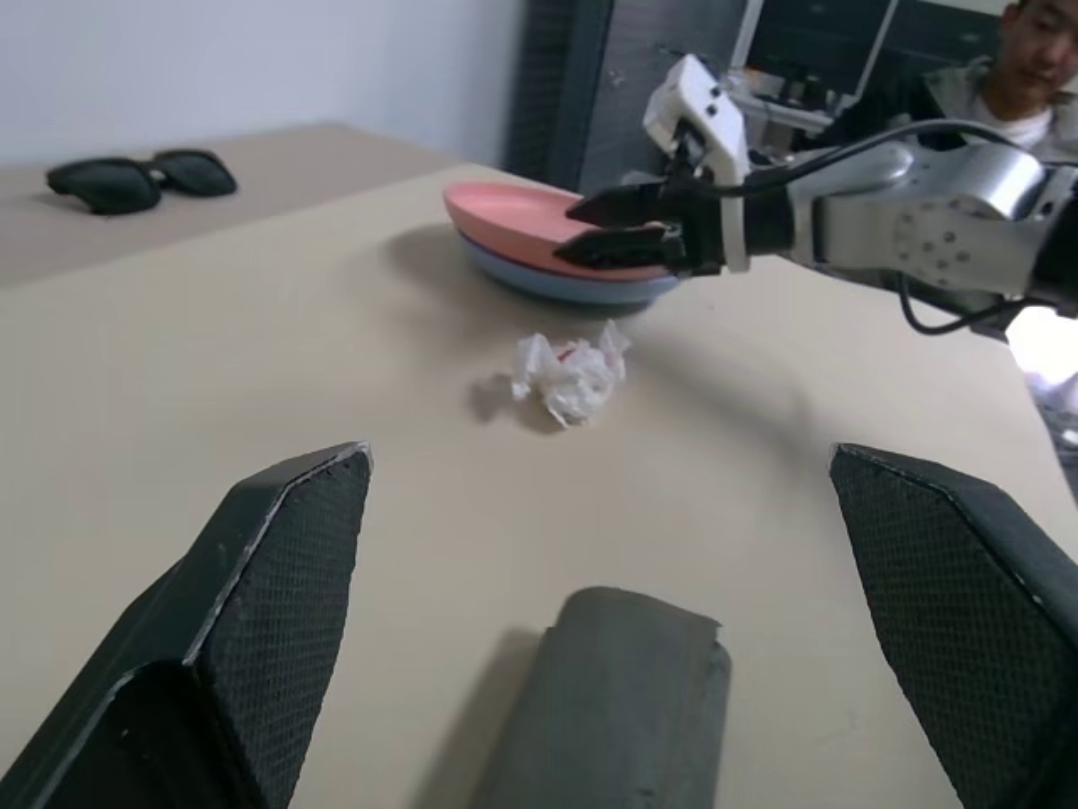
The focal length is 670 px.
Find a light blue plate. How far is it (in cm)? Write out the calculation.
Location: (548, 285)
Edge pixels: (474, 260), (657, 297)
Size in pixels = sqrt((657 - 474)^2 + (297 - 260)^2) = 187 px
Actual size: about 13.6 cm
Depth = focal length * actual size / size in pixels = 670 * 13.6 / 187 = 48.7 cm
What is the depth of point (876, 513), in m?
0.09
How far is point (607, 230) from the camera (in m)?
0.42
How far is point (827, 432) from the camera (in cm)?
39.9
